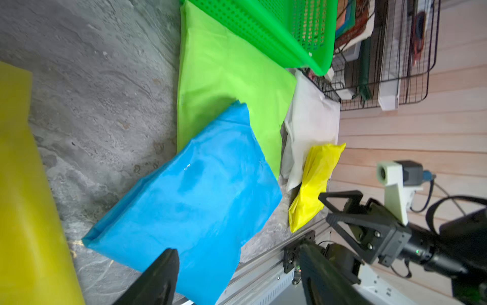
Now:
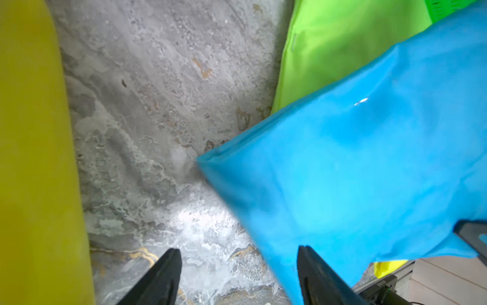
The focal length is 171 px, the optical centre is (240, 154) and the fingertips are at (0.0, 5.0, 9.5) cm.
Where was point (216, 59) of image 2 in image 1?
[132, 116]
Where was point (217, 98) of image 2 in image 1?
[137, 138]
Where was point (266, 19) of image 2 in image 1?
[164, 85]
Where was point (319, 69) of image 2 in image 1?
[203, 114]
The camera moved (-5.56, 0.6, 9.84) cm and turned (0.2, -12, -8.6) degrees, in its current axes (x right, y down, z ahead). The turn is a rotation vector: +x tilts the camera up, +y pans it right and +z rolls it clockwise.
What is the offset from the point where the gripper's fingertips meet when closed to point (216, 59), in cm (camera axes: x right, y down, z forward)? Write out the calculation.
Same point in image 1: (132, 116)
Lens distortion: small
With the camera's turn undone = (132, 116) rotated by (-0.2, 12, 8.6) degrees = (183, 109)
Disparity in y = 109 - 59 = 50 px
Pixels from centre = 109 - 154 = -45 px
Depth = (focal length * move down - pixels from centre * move ahead) / disparity = (171 * 0.6 - (-45) * 9.84) / 50 = (102.6 - (-442.8)) / 50 = 545.4 / 50 = 10.9 cm
Right of the camera: about -1.5 cm
Down from the camera: about -5.7 cm
From the fingertips = (right, down, depth) - fingertips = (-1.5, -5.7, 10.9) - (0.0, 5.0, 9.5) = (-1.5, -10.7, 1.4) cm
Between the fingers? no
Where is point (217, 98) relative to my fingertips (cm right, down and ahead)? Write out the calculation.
Same point in image 1: (137, 138)
Lens distortion: small
With the camera's turn undone = (137, 138) rotated by (-0.2, 12, 8.6) degrees = (184, 129)
Disparity in x = 184 - 217 = -33 px
Pixels from centre = 184 - 240 = -56 px
Depth = (focal length * move right - pixels from centre * move ahead) / disparity = (171 * (-5.56) - (-56) * 9.84) / (-33) = (-950.76 - (-551.04)) / (-33) = -399.72 / (-33) = 12.1 cm
Right of the camera: about -1.6 cm
Down from the camera: about -3.7 cm
From the fingertips = (right, down, depth) - fingertips = (-1.6, -3.7, 12.1) - (0.0, 5.0, 9.5) = (-1.6, -8.7, 2.6) cm
Between the fingers? no
